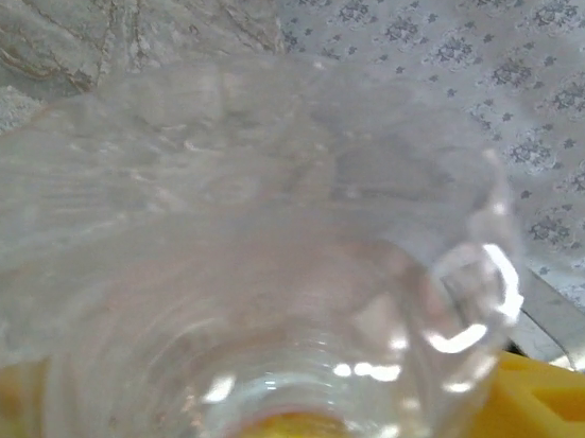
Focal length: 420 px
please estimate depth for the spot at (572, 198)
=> 584 mm
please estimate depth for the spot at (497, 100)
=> 602 mm
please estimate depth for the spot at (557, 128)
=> 576 mm
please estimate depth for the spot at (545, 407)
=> 65 mm
